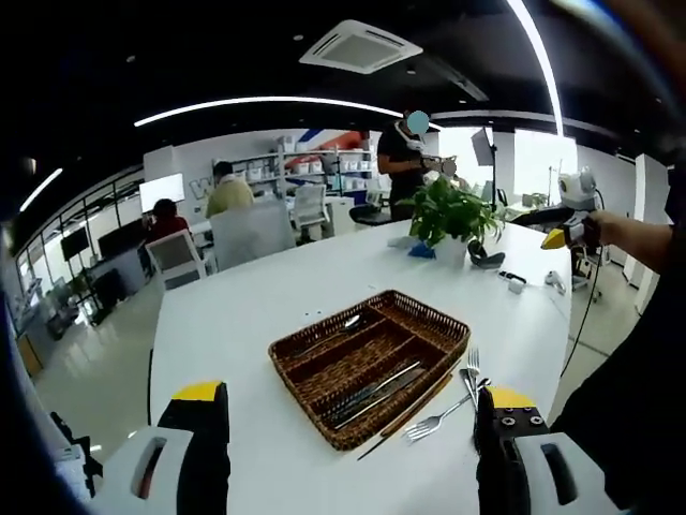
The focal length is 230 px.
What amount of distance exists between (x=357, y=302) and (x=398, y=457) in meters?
0.442

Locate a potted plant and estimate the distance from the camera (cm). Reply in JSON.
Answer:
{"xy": [450, 216], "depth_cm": 71.9}

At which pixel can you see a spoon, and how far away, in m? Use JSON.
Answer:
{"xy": [348, 324], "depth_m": 0.518}

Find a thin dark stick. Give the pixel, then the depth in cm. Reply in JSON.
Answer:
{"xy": [414, 409], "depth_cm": 32.1}

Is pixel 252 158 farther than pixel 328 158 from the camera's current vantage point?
Yes

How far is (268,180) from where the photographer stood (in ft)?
15.234

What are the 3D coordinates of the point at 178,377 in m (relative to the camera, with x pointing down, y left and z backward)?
(0.225, 0.406, -0.361)

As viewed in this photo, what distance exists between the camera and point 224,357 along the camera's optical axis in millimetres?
437

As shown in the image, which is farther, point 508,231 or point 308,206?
point 308,206

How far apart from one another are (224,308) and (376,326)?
0.489m

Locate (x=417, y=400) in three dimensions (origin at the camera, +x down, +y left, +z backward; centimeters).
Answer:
(21.0, -10.6, -33.9)

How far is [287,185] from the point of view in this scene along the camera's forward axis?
4.860 m

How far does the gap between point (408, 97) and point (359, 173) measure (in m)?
2.478

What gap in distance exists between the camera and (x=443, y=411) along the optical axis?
310 mm

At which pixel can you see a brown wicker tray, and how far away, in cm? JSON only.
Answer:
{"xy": [312, 346], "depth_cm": 47.3}

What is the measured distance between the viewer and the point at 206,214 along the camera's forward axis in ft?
6.269

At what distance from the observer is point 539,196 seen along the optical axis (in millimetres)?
2808

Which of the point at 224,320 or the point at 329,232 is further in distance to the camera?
the point at 329,232

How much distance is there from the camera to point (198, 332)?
52.0 centimetres

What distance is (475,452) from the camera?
226 mm

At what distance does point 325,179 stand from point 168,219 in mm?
4228
